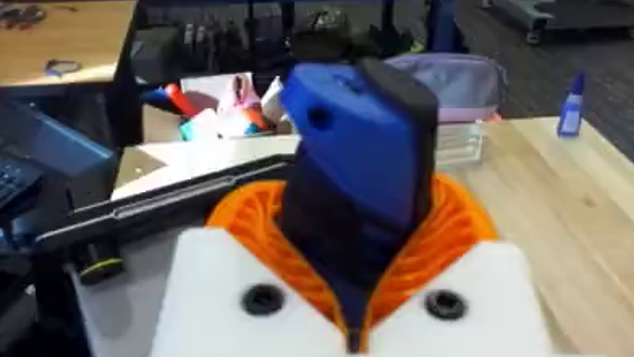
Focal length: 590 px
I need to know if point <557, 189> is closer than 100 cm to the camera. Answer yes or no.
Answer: Yes.
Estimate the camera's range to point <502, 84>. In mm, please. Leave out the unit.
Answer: 918
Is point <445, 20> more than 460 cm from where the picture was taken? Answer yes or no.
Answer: No.
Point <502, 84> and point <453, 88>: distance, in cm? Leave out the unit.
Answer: 8.7
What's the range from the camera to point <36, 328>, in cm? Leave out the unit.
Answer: 35.0
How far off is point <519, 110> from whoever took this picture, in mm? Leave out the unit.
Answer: 2934
